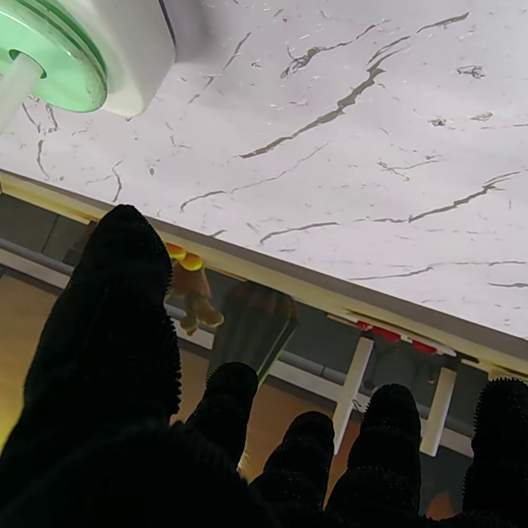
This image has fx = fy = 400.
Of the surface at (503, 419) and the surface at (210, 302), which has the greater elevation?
the surface at (503, 419)
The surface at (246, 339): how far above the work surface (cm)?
~6.6 cm
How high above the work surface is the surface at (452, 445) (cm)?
~9.2 cm
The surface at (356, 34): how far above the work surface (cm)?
~0.0 cm
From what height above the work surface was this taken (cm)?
~12.8 cm
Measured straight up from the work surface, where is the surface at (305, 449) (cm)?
~14.1 cm
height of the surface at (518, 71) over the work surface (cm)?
~0.0 cm
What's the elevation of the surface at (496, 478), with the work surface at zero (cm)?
~12.5 cm
